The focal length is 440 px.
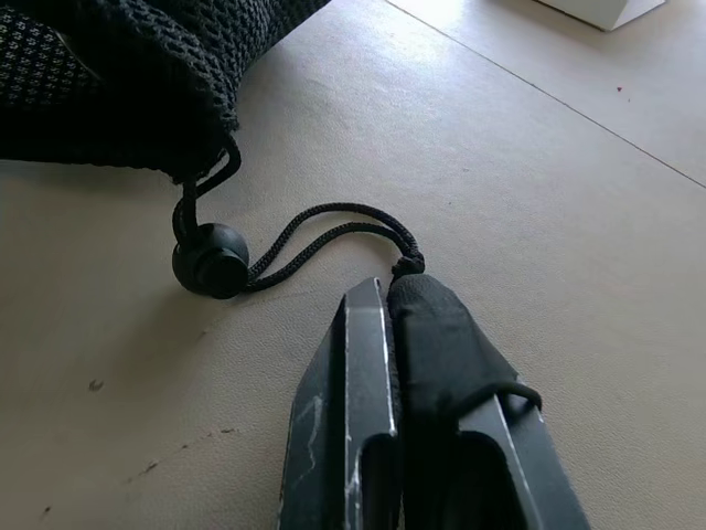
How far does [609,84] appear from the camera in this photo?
0.613 ft

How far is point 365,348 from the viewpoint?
67 mm

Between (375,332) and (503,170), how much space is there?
0.326 ft

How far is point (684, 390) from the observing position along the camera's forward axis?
10.2cm

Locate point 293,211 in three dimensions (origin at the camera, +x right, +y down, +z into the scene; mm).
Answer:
(-15, -15, 123)

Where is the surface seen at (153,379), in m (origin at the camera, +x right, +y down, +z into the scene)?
(-0.042, 0.024, 0.093)

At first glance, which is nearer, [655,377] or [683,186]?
[655,377]

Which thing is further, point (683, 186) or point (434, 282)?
point (683, 186)

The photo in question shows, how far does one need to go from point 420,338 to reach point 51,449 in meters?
0.074

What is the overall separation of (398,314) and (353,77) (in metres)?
0.127

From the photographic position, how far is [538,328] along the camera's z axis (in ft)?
0.355

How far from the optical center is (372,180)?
13.5cm

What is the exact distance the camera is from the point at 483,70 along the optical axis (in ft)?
0.620

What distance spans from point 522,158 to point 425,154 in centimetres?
3.5

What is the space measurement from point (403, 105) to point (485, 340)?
0.391 feet

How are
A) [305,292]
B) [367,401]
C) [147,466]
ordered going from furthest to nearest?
[305,292], [147,466], [367,401]

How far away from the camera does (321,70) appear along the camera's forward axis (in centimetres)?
17.4

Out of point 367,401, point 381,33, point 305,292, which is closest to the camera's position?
point 367,401

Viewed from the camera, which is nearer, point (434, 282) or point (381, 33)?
point (434, 282)

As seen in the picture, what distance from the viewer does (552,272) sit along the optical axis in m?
0.120

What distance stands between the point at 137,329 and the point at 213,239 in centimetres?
2.7

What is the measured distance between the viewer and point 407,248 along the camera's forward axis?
11.6 cm

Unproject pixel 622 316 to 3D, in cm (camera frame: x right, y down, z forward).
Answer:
(7.2, 1.3, 11.3)
